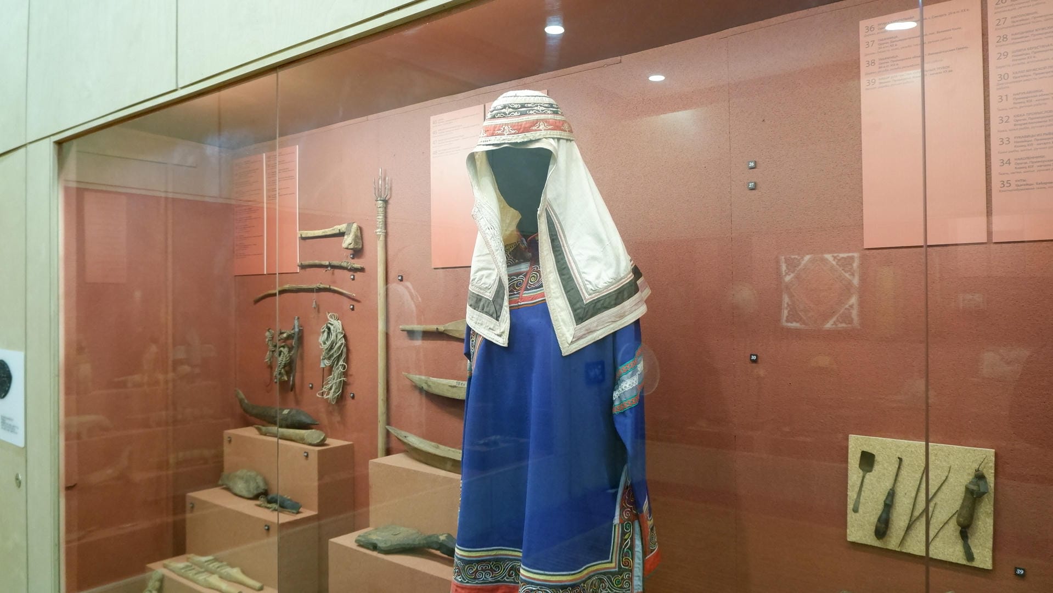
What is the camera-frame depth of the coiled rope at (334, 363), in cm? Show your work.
Edges: (334, 313), (331, 403)
Actual size parallel to the image plane ≈ 33.3 cm
Size in the image = √((334 − 331)² + (403 − 313)²) = 90 px
Focal length ≈ 670 px
Depth = focal length × actual size / size in the image = 670 × 33.3 / 90 = 247.9 cm
